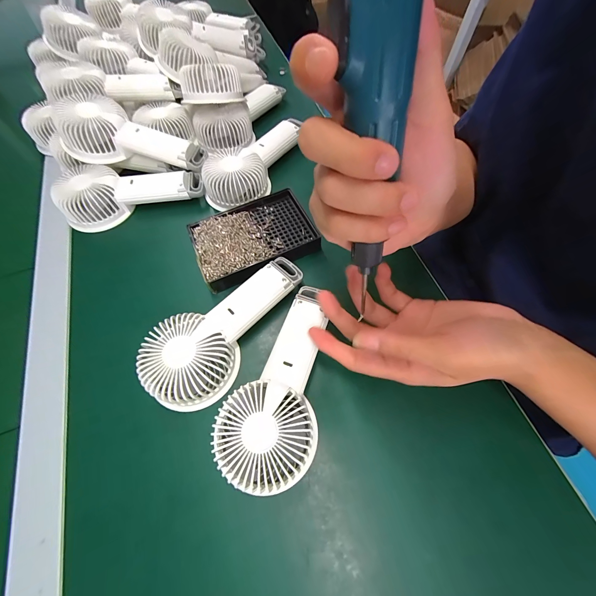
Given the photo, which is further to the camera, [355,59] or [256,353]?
[256,353]

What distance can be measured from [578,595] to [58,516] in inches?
15.99

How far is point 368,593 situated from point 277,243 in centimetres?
31.6

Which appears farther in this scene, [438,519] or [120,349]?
[120,349]

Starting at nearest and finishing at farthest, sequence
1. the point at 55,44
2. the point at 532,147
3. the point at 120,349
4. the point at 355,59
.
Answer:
1. the point at 355,59
2. the point at 532,147
3. the point at 120,349
4. the point at 55,44

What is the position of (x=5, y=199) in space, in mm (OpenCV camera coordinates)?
(-1036, -351, 946)

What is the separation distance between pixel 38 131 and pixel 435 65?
0.527m

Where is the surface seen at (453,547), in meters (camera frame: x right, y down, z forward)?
(0.120, 0.192, 0.206)

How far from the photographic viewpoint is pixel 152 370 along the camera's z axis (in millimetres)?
229

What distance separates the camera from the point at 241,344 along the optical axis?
10.87 inches

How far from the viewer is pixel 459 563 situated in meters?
0.201

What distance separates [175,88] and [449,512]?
591 mm

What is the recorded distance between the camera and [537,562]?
20.2 centimetres

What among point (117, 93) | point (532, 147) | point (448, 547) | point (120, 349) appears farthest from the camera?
point (117, 93)

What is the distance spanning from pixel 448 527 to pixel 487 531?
2.9cm

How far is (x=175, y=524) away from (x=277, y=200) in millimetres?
342

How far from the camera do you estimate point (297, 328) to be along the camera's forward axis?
0.834ft

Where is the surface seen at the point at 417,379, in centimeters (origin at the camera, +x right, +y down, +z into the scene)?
(9.0, 6.2, 20.1)

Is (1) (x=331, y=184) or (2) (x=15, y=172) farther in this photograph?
(2) (x=15, y=172)

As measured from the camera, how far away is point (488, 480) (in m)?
0.221

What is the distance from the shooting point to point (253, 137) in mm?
407

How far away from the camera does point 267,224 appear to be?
328mm

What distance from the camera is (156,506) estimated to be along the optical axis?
21.9cm
